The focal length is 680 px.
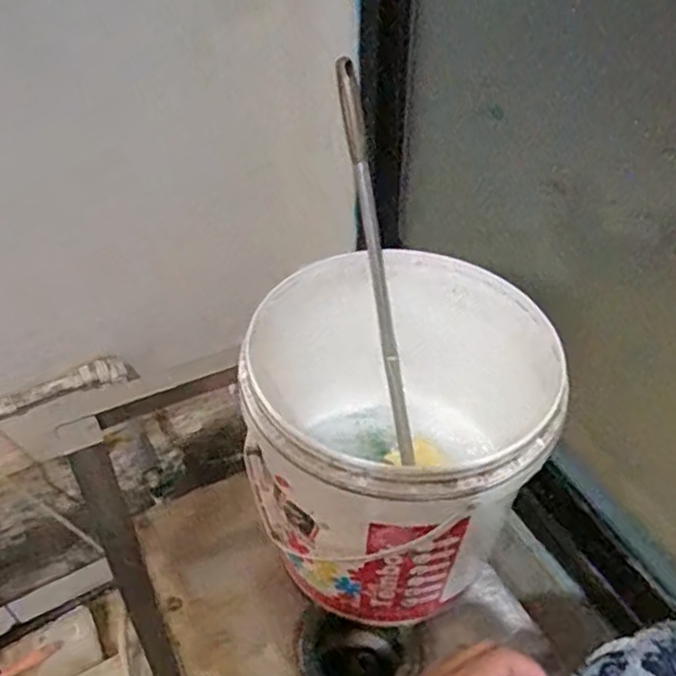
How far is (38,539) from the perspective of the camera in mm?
1290

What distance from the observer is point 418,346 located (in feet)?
2.717

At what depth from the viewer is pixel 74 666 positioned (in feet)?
4.660

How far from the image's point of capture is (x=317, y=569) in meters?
0.705

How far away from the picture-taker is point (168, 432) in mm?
1318

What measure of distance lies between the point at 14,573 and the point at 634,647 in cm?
119.7

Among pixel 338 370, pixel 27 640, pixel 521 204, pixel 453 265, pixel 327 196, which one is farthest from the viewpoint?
pixel 27 640

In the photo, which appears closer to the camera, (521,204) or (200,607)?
(200,607)

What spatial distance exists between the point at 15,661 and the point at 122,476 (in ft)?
1.550

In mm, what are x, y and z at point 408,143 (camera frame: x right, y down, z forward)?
(93, -259, 907)

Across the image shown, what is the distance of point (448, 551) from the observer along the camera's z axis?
653 millimetres

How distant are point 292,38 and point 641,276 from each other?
598mm

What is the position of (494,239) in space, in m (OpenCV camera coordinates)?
(0.222, -0.140, 0.965)

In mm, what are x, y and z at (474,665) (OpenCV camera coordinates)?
(90, 218, 453)

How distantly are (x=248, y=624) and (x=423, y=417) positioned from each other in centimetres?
32.0

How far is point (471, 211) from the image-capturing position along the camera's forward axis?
0.948m

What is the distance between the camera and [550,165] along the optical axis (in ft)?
2.921

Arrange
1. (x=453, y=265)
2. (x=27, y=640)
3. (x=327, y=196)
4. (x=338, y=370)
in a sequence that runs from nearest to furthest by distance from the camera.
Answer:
(x=453, y=265)
(x=338, y=370)
(x=327, y=196)
(x=27, y=640)

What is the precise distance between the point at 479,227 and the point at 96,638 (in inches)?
46.31

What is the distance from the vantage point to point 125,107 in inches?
18.55

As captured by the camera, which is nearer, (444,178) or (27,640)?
(444,178)

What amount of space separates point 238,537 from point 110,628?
0.784 metres

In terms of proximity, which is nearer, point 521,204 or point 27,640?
point 521,204
